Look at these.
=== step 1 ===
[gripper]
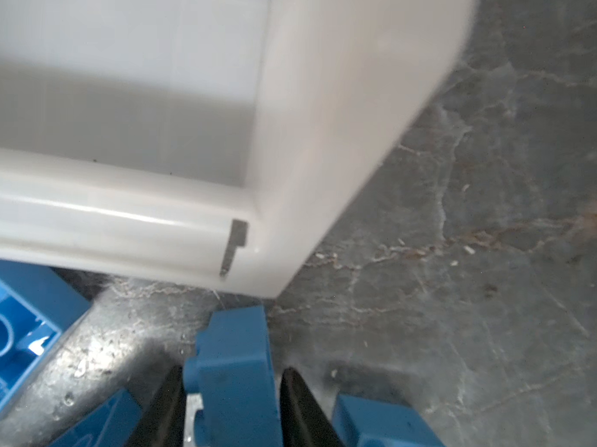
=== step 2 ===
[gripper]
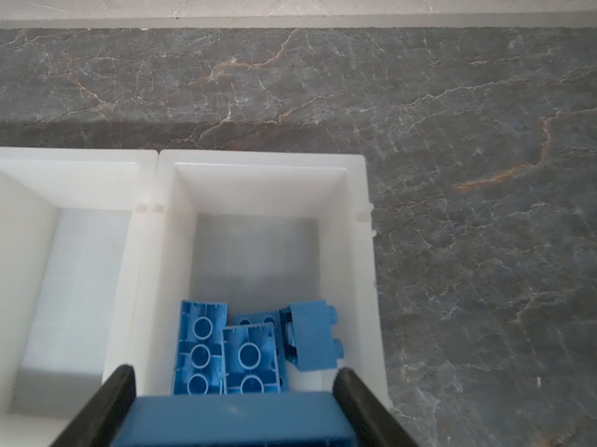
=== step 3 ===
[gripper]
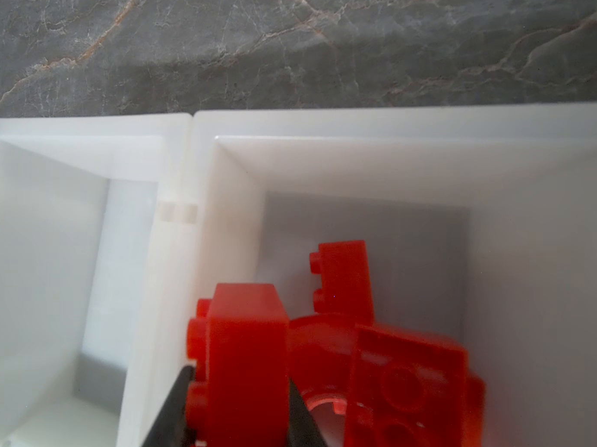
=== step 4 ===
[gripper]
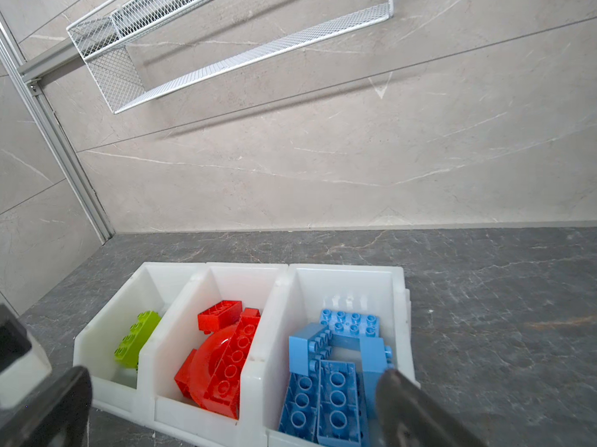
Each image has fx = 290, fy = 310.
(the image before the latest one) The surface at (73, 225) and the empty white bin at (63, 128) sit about 0.083 metres from each other.
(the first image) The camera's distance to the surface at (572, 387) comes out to 0.145 metres.
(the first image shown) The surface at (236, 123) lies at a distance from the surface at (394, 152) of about 0.058 metres.
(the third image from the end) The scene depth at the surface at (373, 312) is 0.151 metres.
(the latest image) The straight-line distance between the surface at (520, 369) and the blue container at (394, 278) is 0.125 metres.
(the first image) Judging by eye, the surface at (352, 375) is 0.121 metres from the camera.
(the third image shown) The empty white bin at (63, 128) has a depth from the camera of 0.107 metres.
